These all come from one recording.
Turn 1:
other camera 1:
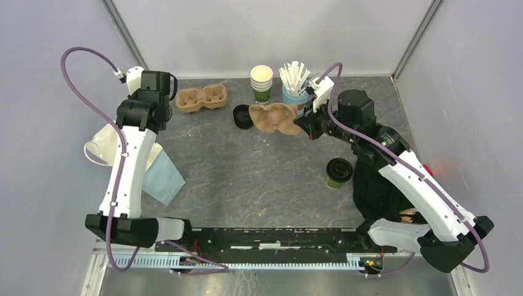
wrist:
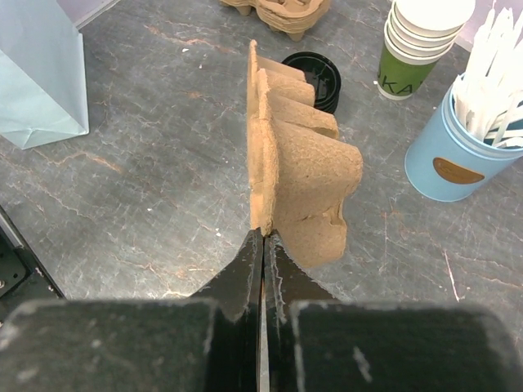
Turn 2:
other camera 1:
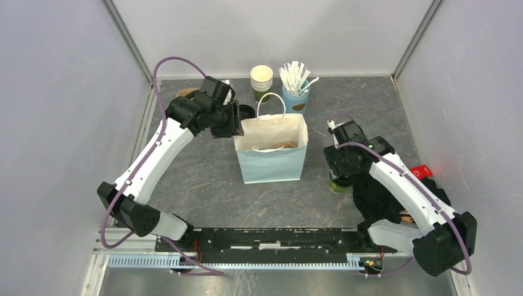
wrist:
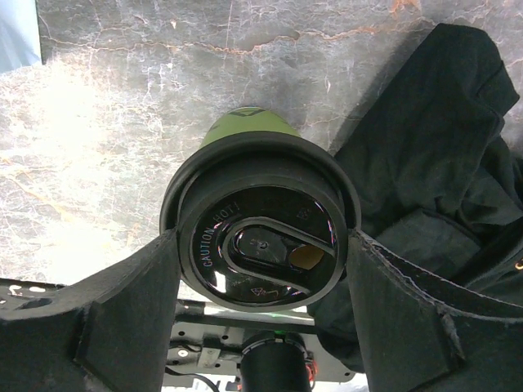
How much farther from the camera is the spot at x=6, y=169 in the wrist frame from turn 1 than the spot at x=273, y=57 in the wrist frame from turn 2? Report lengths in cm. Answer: 33.1 cm
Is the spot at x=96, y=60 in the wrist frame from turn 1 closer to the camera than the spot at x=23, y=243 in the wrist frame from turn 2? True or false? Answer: false
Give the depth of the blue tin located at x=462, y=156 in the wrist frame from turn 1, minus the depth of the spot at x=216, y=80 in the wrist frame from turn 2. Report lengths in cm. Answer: 14.5 cm
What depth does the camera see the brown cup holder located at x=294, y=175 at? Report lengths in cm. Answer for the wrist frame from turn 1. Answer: about 13.9 cm
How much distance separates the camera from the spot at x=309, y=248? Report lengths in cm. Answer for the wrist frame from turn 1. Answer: about 17.7 cm
